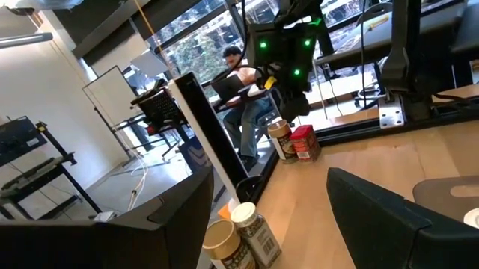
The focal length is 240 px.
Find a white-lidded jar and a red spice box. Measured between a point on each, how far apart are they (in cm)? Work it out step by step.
White-lidded jar: pixel (255, 232), depth ~ 38.7 cm
Red spice box: pixel (303, 137), depth ~ 60.9 cm
Gap across the image ~ 20.1 cm
Depth gap = 60.9 - 38.7 = 22.2 cm
Distance = sqrt(gap across the image**2 + depth gap**2) = sqrt(20.1**2 + 22.2**2) = 29.9 cm
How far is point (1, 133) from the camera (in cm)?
219.5
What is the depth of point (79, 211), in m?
3.371
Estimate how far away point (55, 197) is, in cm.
323.2
